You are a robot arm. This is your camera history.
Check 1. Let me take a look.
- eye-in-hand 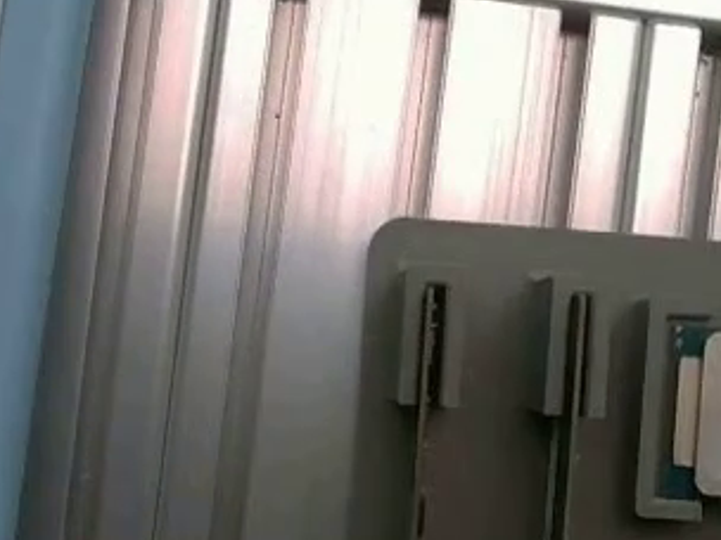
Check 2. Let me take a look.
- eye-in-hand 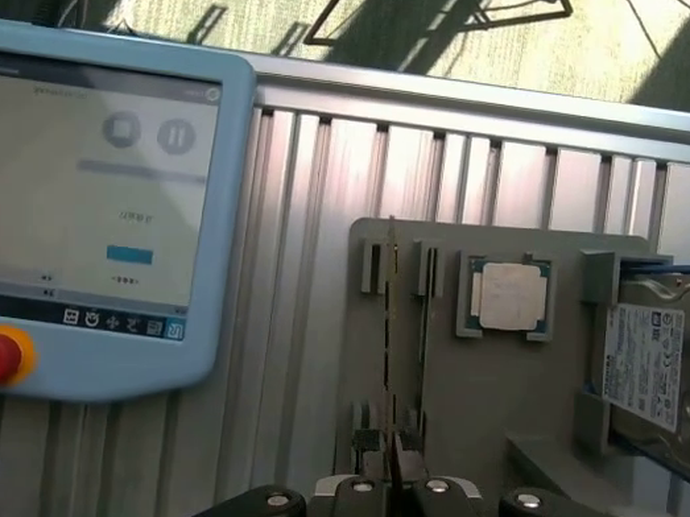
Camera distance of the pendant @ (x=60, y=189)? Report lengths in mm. 325
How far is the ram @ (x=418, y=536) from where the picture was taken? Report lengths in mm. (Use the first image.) 240
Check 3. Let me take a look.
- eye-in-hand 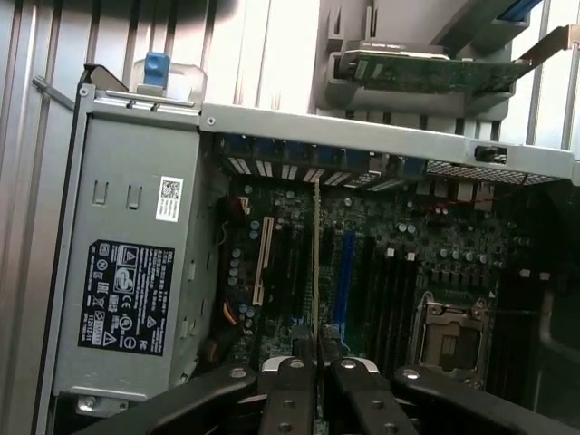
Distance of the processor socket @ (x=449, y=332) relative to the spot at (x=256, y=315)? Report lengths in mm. 194
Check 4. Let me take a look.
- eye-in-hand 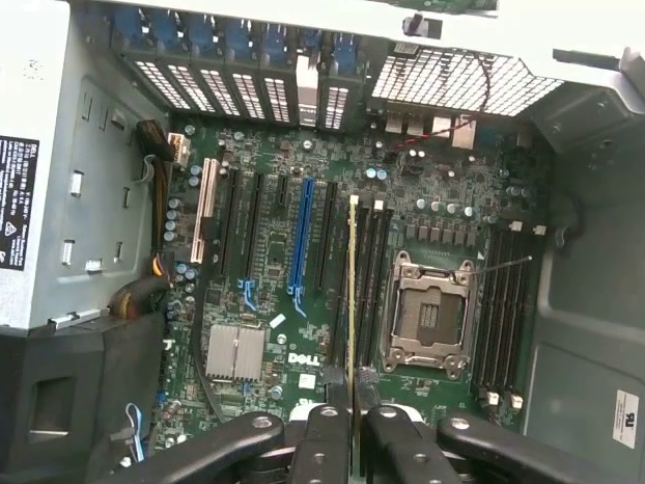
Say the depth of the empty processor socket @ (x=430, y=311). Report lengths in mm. 346
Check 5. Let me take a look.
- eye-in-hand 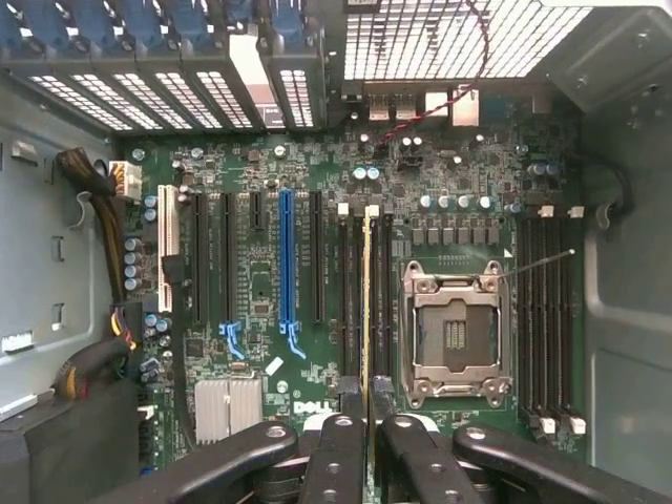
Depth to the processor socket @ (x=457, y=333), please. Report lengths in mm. 288
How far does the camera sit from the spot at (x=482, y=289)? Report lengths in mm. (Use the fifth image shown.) 286
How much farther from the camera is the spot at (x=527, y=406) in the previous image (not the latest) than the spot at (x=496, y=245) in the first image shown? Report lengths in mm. 88
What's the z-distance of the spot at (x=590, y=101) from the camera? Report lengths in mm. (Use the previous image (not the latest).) 246
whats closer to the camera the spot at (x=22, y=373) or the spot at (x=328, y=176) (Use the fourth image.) spot at (x=22, y=373)
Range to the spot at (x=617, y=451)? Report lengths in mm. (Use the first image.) 247
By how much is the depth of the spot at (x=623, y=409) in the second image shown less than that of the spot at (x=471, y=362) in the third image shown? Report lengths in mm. 54
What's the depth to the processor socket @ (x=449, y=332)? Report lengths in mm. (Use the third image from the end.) 358
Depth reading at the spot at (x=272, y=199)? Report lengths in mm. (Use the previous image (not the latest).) 348
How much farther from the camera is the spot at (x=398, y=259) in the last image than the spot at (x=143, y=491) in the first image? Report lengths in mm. 42
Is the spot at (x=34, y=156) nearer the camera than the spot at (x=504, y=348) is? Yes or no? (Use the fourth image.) Yes.
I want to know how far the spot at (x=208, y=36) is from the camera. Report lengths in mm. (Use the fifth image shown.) 180
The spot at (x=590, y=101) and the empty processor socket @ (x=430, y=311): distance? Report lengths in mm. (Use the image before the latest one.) 188
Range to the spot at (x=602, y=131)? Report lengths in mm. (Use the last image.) 267
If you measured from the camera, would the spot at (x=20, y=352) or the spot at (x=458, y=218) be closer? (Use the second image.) spot at (x=20, y=352)
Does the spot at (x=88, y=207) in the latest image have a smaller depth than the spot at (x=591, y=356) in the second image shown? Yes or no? Yes.
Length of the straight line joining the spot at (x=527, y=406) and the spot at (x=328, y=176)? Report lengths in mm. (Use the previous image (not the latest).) 260
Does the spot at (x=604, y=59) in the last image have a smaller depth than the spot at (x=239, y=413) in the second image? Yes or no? Yes.
